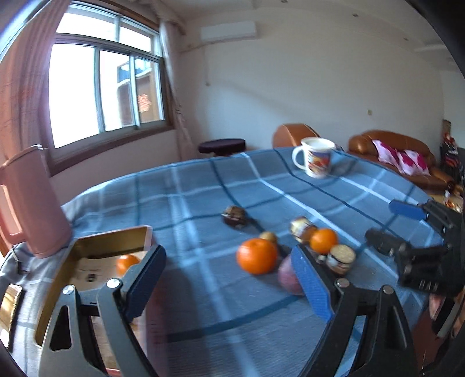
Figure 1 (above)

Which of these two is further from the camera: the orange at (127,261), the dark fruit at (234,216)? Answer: dark fruit
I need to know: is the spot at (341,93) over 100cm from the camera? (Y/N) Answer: Y.
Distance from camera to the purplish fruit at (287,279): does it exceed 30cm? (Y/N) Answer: N.
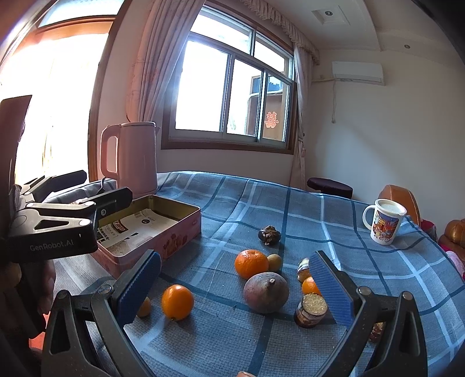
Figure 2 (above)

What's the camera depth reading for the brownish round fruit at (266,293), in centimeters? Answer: 16.2
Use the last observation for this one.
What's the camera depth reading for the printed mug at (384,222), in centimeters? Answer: 31.6
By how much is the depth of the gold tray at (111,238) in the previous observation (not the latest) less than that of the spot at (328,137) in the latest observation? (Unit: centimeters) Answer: 200.7
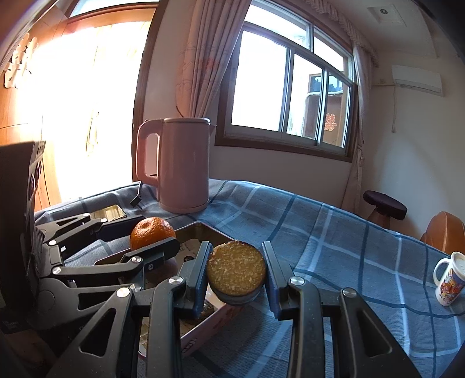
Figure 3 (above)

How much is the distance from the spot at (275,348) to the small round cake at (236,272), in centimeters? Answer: 14.6
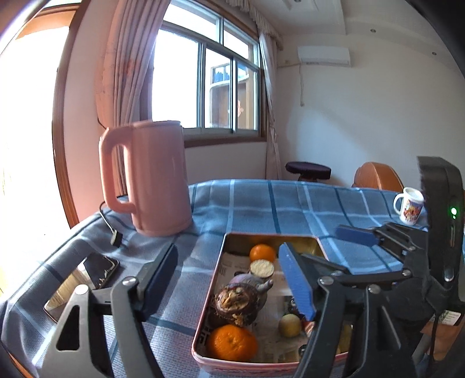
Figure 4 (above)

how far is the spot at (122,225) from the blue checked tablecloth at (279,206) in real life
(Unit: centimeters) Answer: 37.6
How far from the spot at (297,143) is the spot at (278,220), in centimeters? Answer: 239.2
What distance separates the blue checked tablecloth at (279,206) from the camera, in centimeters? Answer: 42.9
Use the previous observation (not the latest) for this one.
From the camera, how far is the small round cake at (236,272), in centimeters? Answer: 8.9
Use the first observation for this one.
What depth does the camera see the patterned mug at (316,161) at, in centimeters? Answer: 43.3
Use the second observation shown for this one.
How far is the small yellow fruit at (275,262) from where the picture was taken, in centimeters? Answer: 24.6
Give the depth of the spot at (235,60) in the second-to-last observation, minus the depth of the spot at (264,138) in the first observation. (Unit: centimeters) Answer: -145.0
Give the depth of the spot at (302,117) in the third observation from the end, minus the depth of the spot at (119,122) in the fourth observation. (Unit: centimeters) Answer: 140.5
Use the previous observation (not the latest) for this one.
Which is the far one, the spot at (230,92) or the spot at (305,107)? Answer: spot at (305,107)
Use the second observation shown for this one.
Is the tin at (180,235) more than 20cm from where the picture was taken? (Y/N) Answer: Y.
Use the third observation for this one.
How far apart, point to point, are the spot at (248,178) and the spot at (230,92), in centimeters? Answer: 65.5
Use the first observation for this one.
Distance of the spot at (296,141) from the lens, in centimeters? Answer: 128.0
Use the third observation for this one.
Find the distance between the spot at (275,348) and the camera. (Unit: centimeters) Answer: 14.5
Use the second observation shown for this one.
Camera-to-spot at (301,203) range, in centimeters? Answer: 47.8
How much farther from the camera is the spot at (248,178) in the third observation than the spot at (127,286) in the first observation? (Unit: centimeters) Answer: 130.6
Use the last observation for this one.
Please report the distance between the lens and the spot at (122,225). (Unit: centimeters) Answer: 34.1
